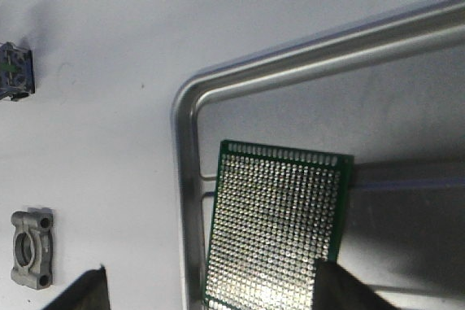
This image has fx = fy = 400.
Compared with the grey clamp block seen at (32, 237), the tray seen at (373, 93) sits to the right in the photo.
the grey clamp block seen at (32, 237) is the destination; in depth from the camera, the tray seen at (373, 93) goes farther
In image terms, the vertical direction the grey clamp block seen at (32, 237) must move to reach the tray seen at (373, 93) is up.
